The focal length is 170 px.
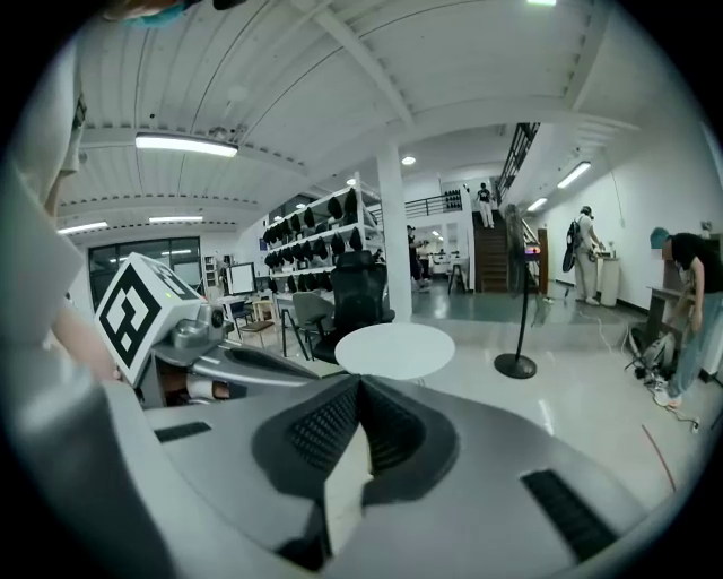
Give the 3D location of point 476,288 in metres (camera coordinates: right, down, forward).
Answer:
(2.360, -0.025, 3.245)

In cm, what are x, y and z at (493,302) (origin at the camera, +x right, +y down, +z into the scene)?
(207.5, 20.1, 237.8)

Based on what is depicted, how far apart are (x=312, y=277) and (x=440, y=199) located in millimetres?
7063

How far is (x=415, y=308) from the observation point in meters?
2.49

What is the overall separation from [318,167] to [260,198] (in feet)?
5.55

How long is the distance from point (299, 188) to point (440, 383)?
360.4 cm

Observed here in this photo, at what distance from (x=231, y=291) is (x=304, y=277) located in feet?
3.81

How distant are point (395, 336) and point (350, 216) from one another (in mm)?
1408

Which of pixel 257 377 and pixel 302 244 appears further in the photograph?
pixel 302 244

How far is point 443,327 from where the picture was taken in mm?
1928

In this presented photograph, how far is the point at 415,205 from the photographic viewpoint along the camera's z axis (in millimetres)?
6921

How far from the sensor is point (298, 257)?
2.15m

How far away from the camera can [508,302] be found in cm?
226.9

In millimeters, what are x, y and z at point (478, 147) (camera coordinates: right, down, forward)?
(3469, -4362, 3710)

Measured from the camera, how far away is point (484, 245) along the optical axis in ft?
11.88

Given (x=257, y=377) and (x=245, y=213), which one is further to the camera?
(x=245, y=213)

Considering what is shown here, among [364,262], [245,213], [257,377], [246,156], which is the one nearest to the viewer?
[257,377]

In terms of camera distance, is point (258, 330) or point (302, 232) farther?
point (302, 232)

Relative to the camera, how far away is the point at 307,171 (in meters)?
2.49

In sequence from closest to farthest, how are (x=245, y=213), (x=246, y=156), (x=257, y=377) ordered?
(x=257, y=377), (x=246, y=156), (x=245, y=213)

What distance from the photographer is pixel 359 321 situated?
145.1cm

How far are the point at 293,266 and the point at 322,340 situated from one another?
1588 mm

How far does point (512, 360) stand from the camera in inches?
49.51
